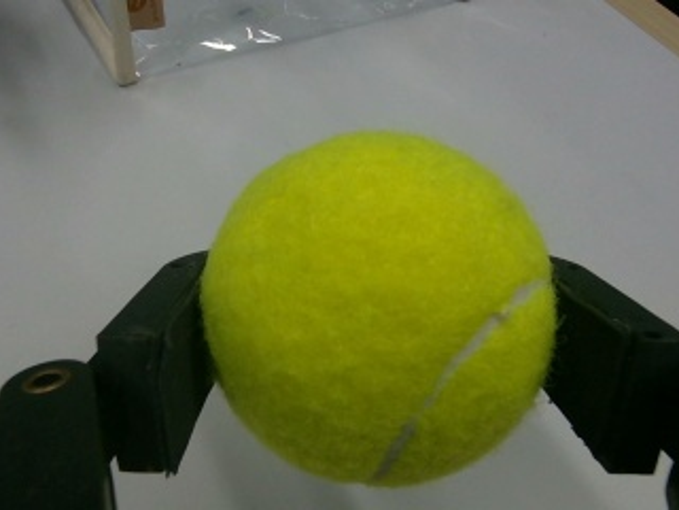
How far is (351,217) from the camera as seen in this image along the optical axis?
70 millimetres

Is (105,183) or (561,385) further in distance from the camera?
(105,183)

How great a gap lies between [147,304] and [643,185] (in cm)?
27.7

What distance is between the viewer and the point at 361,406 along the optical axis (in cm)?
6.8

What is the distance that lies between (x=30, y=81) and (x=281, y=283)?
237mm

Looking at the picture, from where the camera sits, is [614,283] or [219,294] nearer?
[219,294]

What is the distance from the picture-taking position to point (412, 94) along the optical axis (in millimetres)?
269

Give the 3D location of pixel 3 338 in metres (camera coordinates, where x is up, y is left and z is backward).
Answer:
(-0.031, 0.123, -0.164)

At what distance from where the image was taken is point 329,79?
265mm

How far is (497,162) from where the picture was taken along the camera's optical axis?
251 millimetres

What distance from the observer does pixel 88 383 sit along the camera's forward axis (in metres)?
0.063

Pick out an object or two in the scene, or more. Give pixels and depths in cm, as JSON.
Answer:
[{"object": "tennis ball", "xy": [376, 307], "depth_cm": 6.7}]

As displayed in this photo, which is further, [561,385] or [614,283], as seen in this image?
[614,283]

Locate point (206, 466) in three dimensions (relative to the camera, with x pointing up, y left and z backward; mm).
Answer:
(-72, 45, -154)

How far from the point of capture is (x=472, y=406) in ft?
0.226

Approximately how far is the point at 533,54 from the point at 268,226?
0.304 metres

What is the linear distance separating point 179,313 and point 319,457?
0.105 feet

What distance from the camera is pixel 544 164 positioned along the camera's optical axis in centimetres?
25.6
